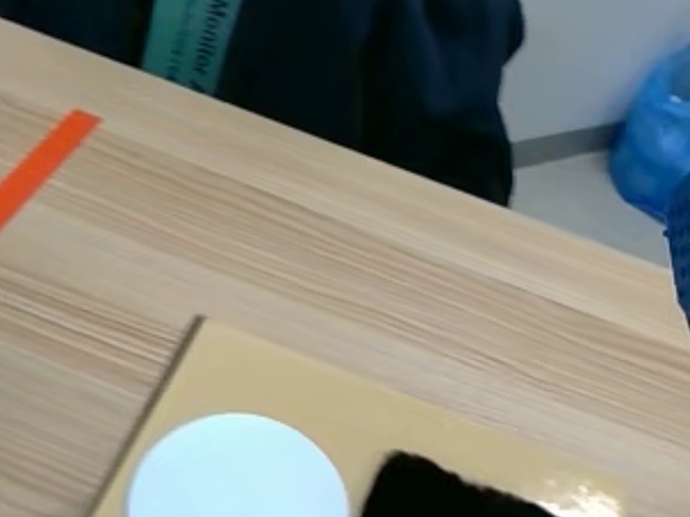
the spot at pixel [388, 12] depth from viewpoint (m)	0.617
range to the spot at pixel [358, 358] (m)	0.476
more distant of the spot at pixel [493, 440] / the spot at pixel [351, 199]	spot at pixel [351, 199]
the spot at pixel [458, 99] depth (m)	0.682
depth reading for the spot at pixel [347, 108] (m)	0.637
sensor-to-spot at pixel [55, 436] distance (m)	0.404
